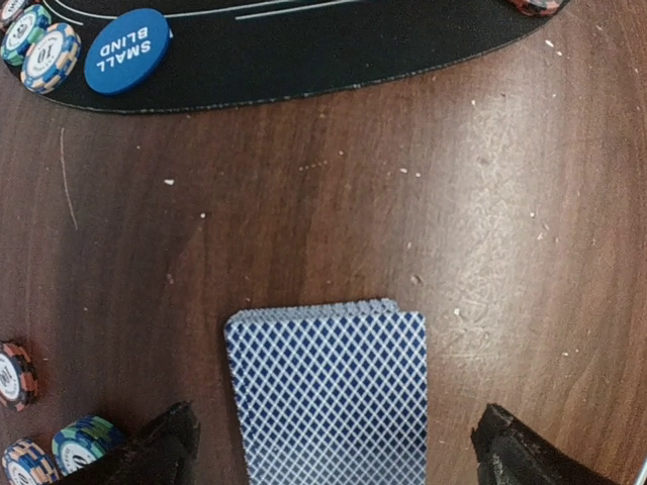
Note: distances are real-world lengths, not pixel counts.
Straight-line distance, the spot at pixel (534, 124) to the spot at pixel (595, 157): 3.9 centimetres.
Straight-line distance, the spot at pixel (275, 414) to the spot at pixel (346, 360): 3.2 centimetres.
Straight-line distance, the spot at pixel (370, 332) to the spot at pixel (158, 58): 14.4 centimetres.
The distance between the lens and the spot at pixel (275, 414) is 10.8 centimetres.
